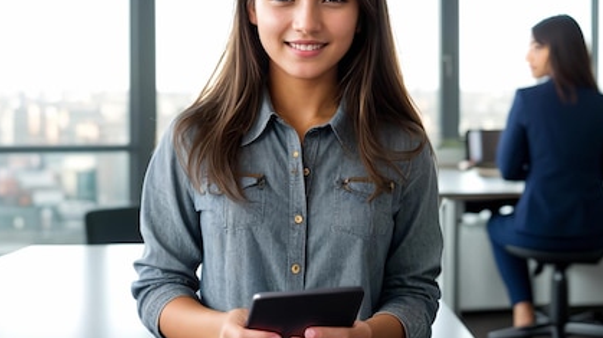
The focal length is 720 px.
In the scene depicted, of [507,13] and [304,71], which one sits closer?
[304,71]

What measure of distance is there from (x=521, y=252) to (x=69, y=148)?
148 inches

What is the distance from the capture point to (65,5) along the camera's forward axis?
557cm

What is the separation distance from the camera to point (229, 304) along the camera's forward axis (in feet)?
3.77

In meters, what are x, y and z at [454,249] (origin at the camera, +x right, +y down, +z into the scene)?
(0.82, 0.43, 3.84)

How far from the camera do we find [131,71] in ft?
18.7

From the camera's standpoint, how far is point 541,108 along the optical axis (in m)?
3.13

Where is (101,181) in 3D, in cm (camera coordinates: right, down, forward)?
(-161, 10, 578)

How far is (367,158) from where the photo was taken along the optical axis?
1152mm

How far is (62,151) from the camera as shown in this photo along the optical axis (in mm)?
5672

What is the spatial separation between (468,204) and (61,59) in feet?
11.3

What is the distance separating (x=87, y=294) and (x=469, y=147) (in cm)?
293

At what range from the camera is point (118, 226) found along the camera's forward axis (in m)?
3.19

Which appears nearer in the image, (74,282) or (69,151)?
(74,282)

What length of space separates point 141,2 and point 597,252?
3930mm

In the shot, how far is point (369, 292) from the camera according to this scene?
115cm

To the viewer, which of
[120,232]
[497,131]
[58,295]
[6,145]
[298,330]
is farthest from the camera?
[6,145]

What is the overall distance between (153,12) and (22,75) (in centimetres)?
113

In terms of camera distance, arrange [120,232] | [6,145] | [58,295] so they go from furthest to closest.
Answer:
[6,145], [120,232], [58,295]

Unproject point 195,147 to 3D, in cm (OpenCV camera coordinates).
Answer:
(-17, -3, 114)

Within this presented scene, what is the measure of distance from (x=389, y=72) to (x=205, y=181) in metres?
0.36

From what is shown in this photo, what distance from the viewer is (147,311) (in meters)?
1.15
